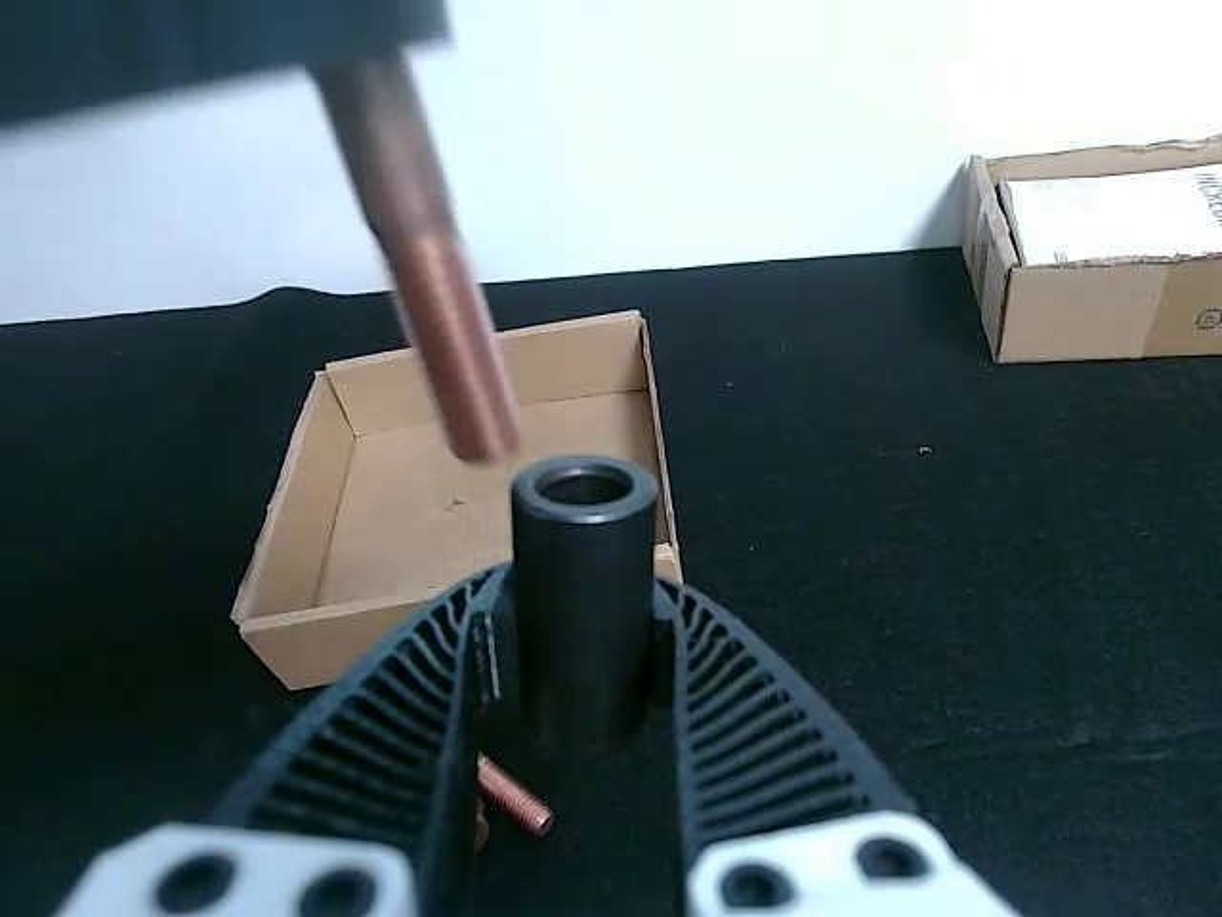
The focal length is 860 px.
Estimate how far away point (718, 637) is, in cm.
11.4
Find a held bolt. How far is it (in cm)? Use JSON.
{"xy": [436, 287], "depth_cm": 9.2}
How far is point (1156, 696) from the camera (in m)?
0.269
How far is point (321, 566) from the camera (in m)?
0.357
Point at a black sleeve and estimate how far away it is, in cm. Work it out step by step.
Pixel: (583, 545)
Edge pixels: (584, 455), (584, 744)
Size in pixels = 744 - 455 = 289 px
Physical size: about 4.0 cm
Depth = focal length * physical size / size in pixels = 860 * 4.0 / 289 = 11.9 cm
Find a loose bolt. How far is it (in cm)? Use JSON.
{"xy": [516, 795], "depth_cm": 27.7}
